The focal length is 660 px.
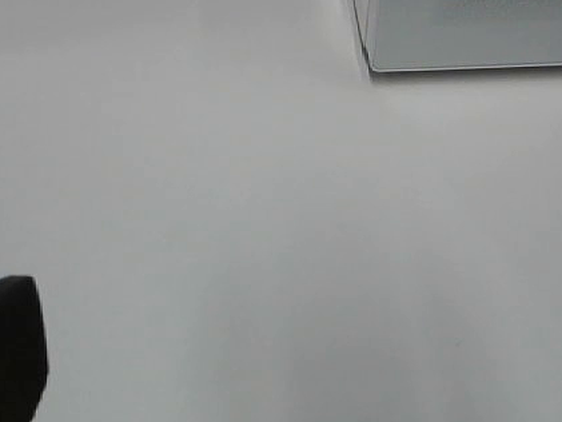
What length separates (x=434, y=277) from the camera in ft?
1.258

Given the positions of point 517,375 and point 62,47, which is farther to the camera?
point 62,47

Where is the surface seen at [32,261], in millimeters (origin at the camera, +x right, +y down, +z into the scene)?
(-150, 29, 413)

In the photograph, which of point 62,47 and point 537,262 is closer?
point 537,262

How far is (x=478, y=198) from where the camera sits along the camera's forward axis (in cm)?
41.4

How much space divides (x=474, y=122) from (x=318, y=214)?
0.132 m

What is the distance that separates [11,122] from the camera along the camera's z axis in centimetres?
49.2

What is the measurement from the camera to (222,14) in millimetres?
552

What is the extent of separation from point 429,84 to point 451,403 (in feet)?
0.776

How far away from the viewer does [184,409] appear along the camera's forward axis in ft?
1.147

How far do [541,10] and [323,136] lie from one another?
17.3 centimetres

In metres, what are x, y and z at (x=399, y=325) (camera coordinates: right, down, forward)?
(0.065, 0.062, 0.367)

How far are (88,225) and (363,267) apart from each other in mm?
175

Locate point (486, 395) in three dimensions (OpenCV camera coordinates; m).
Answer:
(0.104, 0.093, 0.340)

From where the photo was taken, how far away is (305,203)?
42.3 centimetres

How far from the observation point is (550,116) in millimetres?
447

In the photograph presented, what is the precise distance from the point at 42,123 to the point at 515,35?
1.140 feet

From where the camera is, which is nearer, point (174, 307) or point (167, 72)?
point (174, 307)

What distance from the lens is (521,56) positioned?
46.7cm

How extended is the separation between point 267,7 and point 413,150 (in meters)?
0.201

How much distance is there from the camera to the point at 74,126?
1.587 feet
